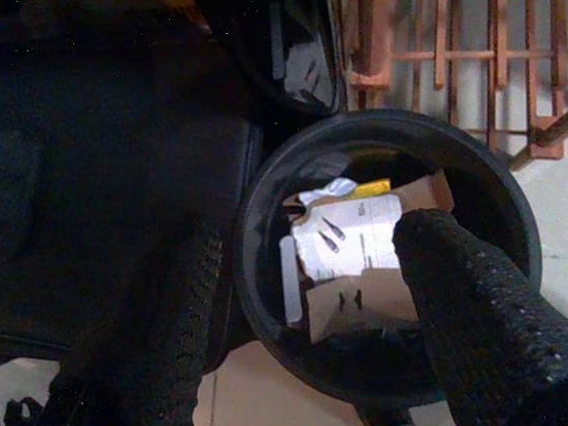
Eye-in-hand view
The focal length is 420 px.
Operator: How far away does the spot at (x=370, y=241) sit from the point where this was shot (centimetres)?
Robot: 42.5
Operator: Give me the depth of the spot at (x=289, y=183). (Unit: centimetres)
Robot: 43.6
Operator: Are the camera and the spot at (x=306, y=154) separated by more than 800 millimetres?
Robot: no
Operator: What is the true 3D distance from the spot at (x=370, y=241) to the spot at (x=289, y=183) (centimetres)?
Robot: 10.2
